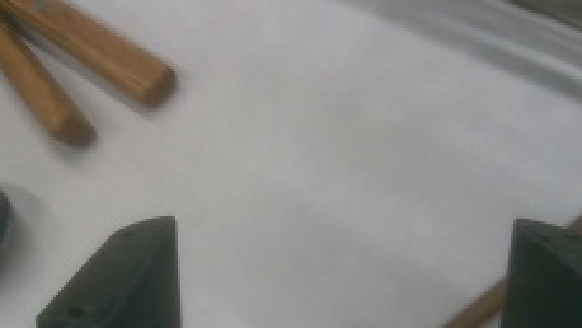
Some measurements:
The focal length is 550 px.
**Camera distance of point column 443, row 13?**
Somewhere near 19.6 centimeters.

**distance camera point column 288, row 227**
About 16.7 centimeters from the camera.

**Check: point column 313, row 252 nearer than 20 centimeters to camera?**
yes

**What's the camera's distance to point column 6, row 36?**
Looks like 20.2 centimeters.

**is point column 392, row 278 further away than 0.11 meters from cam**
yes

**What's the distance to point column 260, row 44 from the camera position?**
Roughly 20.1 centimeters.

